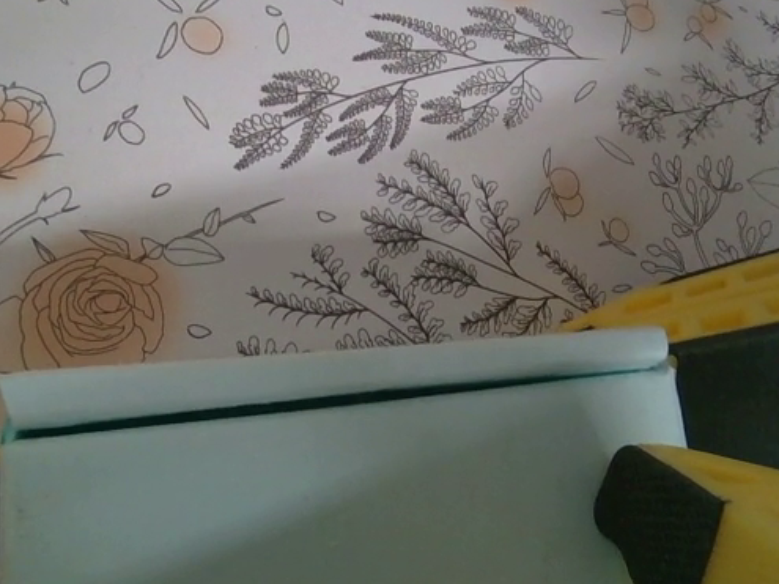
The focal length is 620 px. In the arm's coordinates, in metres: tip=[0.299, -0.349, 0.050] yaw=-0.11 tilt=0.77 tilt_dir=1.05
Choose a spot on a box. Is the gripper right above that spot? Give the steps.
Box: at (331, 488)
Spot straight below the gripper: (331, 475)
Error right in the image: about -0.004 m
Error up in the image: about 0.001 m
Image right, in the arm's axes = (cos(yaw), sin(yaw)) = (cos(-0.11), sin(-0.11)) = (0.994, -0.110)
Image up, in the arm's axes = (-sin(yaw), cos(yaw)) = (0.110, 0.994)
Move = error right * image right + error up * image up = -0.004 * (0.994, -0.110) + 0.001 * (0.110, 0.994) = (-0.004, 0.001) m
New position = tip + move = (0.299, -0.349) + (-0.004, 0.001) = (0.295, -0.348) m
Distance to move = sqrt((-0.004)^2 + 0.001^2) = 0.004 m
Lined up (within 0.02 m)? 0.004 < 0.02, so yes
